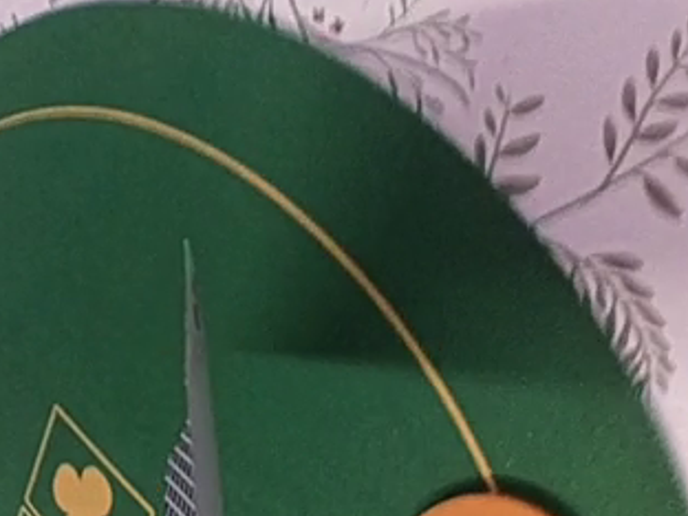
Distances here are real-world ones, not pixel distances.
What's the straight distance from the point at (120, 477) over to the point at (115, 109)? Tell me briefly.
I'd say 0.111 metres.
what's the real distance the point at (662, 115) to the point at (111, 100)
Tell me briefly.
Around 0.157 metres.
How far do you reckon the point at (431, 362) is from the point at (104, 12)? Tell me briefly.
Around 0.153 metres, point to point.
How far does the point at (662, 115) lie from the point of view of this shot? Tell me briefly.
Looks like 0.136 metres.
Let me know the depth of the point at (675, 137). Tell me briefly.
0.135 metres.
